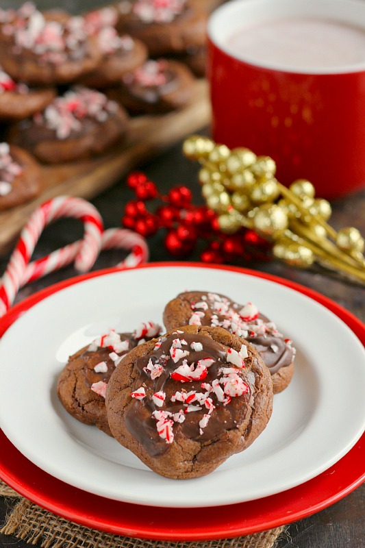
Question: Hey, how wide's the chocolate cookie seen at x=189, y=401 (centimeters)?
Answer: 6 centimeters wide.

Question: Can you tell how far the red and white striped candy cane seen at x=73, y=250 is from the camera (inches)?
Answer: Depth: 20 inches.

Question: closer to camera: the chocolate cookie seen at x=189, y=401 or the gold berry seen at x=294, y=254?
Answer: That would be the chocolate cookie.

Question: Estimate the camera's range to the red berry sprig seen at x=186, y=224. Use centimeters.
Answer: Close to 51 centimeters.

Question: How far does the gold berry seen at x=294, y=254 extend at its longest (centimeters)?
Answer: My estimate is 2 centimeters.

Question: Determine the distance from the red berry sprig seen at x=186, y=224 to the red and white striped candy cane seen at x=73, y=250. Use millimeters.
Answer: Somewhere around 60 millimeters.

